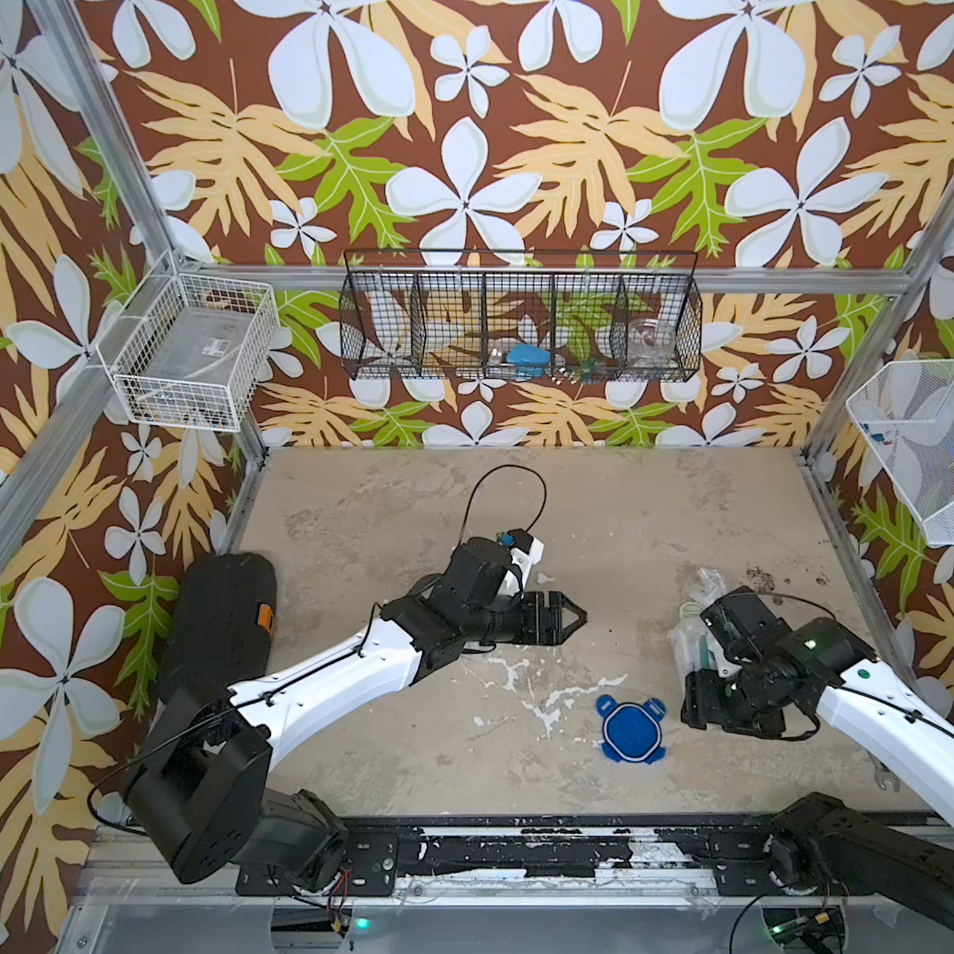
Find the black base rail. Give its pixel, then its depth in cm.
(727, 856), 76.1 cm
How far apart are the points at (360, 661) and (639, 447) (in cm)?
89.9
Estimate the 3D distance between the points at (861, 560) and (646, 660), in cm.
51.3
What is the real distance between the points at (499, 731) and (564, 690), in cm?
11.8
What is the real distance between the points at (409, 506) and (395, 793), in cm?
52.1
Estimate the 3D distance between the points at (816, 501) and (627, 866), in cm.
79.5
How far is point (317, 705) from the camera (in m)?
0.48
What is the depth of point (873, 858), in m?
0.57
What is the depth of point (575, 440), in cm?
126.1
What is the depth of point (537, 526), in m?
0.72
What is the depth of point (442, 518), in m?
1.12
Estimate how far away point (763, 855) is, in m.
0.76
